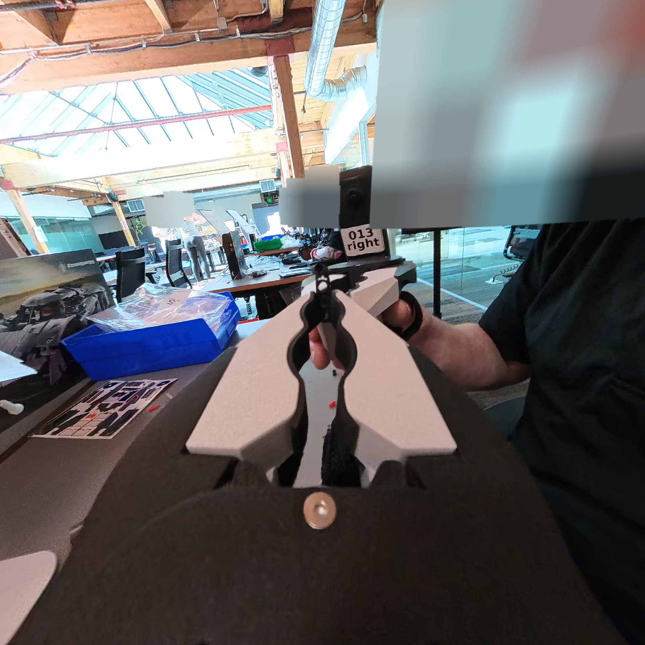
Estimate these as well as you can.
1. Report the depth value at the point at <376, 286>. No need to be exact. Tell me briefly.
Around 17 centimeters.
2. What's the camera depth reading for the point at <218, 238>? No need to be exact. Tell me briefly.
Close to 191 centimeters.
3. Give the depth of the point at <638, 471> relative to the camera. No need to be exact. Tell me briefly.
Around 21 centimeters.
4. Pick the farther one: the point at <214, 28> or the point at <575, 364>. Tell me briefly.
The point at <214, 28> is further.
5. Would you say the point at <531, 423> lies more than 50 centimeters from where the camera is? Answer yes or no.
No.
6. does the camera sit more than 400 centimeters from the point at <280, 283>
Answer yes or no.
No.
